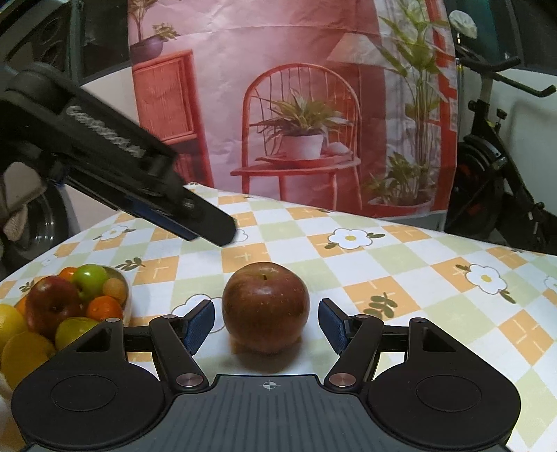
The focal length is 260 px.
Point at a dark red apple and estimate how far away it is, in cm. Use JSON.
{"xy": [265, 301], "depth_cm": 15.4}
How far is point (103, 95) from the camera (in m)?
0.856
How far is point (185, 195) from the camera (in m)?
0.119
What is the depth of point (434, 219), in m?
1.026
